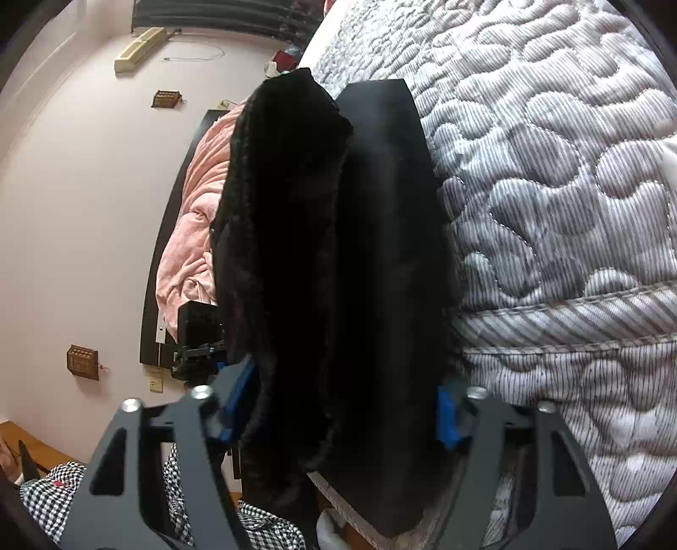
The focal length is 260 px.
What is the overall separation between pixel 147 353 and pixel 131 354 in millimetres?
121

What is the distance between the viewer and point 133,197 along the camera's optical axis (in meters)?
1.38

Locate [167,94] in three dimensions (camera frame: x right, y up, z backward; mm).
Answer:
(-1574, 1702, -1528)

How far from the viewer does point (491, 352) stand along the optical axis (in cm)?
8.7

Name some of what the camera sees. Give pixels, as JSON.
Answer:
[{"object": "pants", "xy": [330, 262]}]

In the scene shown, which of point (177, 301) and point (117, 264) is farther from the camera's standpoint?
point (117, 264)

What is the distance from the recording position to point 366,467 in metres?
0.10

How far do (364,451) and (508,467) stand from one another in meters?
0.06

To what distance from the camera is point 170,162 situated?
5.091 feet

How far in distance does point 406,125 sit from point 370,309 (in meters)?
0.09

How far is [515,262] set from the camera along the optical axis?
3.10 inches

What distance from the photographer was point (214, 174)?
110.1cm

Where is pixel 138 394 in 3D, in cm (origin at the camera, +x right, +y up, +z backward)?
(-134.0, -76.5, -123.0)

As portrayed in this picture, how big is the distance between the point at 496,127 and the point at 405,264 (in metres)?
0.08

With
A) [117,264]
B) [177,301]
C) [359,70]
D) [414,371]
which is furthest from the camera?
[117,264]

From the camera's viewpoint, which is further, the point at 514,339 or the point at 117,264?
the point at 117,264

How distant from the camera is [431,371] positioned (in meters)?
0.09

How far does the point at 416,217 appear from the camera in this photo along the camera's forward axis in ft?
0.31
